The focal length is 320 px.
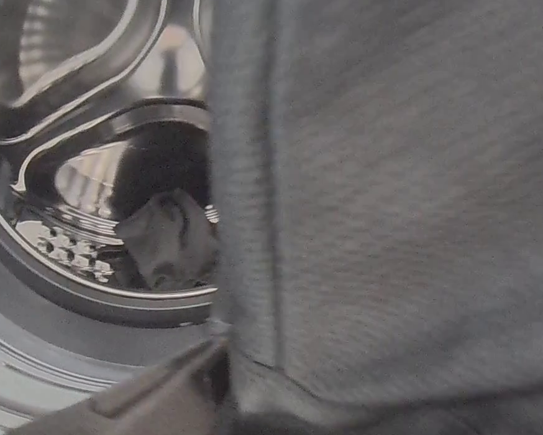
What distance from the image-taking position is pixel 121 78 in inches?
13.77

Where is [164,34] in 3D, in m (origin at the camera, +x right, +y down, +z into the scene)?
(-0.131, -0.196, 0.335)

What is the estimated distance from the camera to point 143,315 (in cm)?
25.6

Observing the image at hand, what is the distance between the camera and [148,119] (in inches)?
15.51

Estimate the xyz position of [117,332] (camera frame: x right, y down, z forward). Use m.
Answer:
(-0.112, 0.081, 0.229)

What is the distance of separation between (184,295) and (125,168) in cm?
22.9

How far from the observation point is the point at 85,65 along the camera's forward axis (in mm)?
335

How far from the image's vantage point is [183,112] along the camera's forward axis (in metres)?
0.400

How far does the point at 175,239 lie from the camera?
1.076 ft

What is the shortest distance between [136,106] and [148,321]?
0.819ft

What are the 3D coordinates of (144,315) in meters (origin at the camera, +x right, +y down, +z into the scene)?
(-0.101, 0.077, 0.257)

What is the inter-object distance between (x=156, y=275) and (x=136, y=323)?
60 mm

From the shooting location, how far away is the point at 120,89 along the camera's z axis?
0.360 m

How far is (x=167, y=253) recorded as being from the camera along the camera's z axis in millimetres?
316

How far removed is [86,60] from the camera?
0.333 m

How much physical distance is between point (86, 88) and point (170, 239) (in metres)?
0.203

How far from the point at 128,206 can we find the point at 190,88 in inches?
7.48

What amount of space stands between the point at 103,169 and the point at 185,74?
0.541 feet
